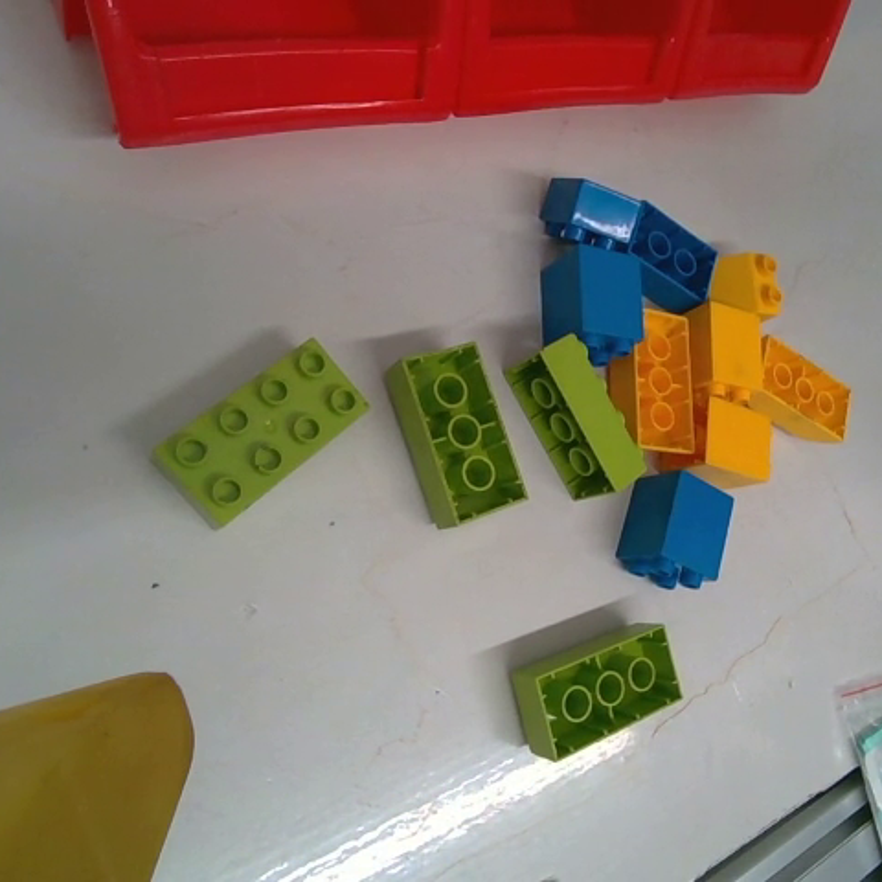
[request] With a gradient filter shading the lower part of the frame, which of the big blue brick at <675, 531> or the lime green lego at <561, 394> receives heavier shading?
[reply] the big blue brick
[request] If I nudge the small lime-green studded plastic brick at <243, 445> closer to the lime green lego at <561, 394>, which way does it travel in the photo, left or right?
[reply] right
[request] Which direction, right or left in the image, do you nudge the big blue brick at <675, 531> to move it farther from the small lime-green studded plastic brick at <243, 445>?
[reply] right
